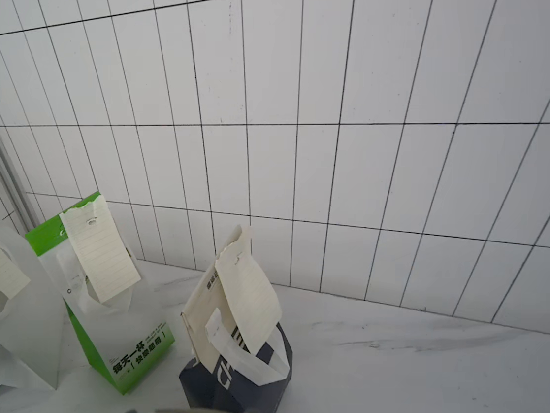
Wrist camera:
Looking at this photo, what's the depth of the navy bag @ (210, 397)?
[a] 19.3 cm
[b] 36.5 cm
[b]
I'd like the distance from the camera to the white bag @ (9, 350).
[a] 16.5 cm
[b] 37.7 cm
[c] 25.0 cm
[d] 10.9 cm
[b]
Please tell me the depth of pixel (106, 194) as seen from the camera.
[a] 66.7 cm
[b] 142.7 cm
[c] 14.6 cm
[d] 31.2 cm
[a]
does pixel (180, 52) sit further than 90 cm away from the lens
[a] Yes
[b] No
[b]
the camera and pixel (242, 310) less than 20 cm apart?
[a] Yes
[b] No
[b]
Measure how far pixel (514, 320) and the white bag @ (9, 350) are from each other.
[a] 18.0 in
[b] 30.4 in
[b]
